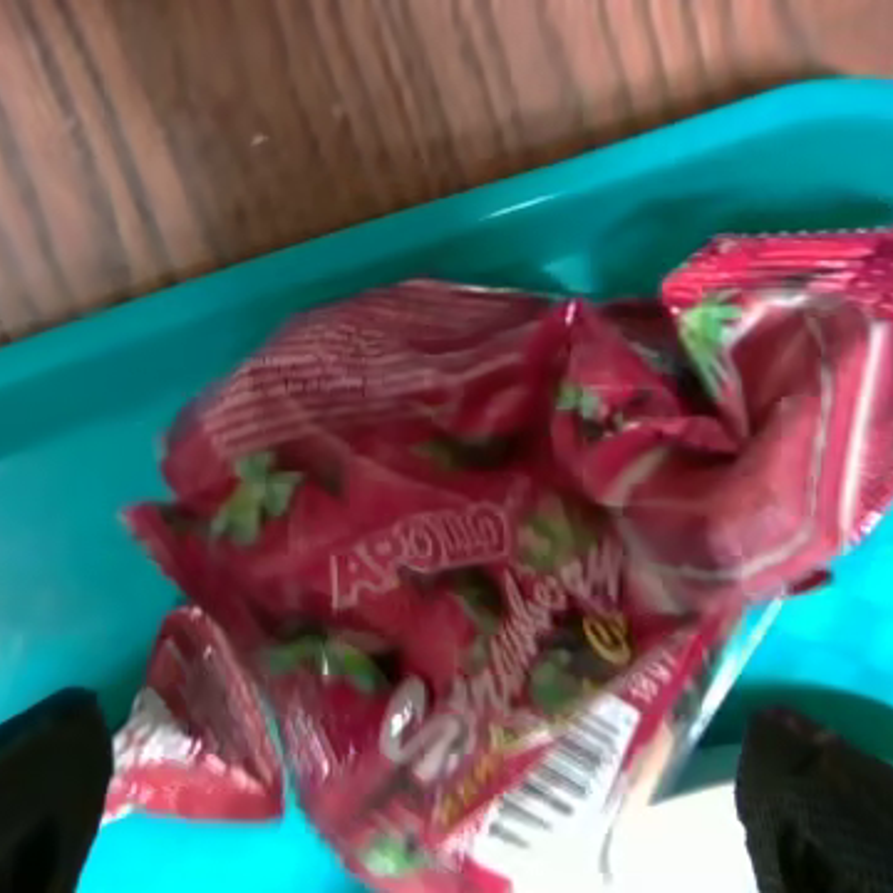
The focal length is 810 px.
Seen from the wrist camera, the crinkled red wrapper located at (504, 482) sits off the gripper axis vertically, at 23 mm up.
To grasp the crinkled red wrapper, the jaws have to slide right.
